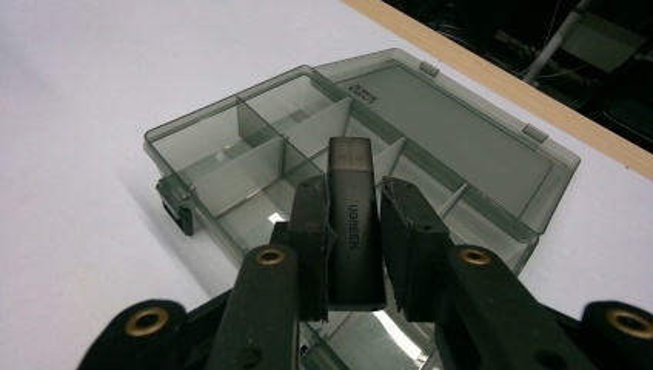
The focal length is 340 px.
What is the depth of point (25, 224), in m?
0.19
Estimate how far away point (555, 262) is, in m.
0.23
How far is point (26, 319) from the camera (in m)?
0.16
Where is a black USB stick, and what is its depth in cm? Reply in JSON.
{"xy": [356, 285], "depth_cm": 8.2}
